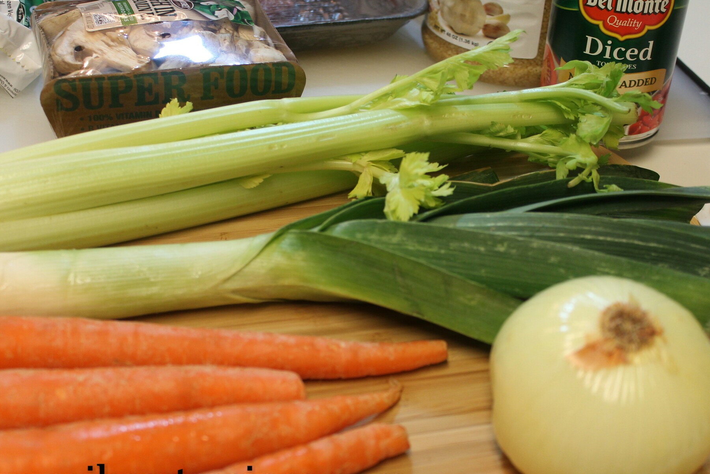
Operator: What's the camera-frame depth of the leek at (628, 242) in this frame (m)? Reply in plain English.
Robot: The depth is 0.366 meters.
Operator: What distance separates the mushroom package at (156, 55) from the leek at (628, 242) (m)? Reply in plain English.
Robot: Roughly 0.290 meters.
